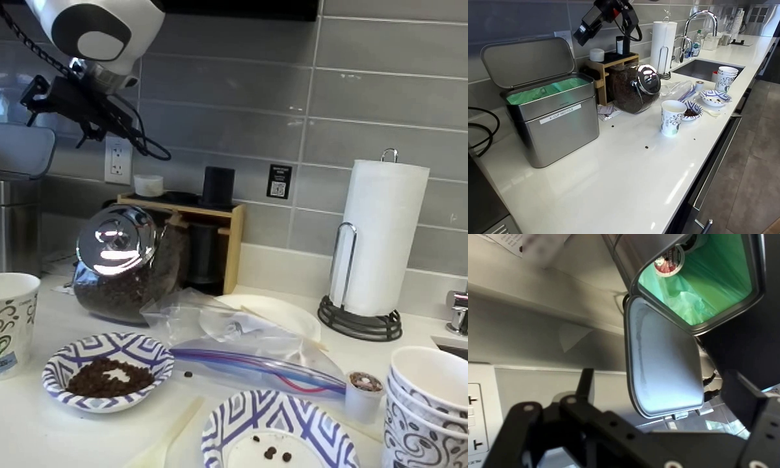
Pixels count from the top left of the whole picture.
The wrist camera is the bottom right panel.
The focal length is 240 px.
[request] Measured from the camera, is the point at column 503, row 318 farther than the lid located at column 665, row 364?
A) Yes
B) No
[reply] A)
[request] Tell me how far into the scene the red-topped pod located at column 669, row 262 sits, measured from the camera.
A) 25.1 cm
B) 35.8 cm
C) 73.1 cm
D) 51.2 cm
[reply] B)
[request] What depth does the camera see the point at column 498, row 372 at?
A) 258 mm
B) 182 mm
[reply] A)
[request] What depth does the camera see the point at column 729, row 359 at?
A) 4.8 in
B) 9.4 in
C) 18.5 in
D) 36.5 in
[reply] C)
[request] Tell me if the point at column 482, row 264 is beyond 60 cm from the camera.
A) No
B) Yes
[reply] A)
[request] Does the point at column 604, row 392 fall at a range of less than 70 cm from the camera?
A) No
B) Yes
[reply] B)
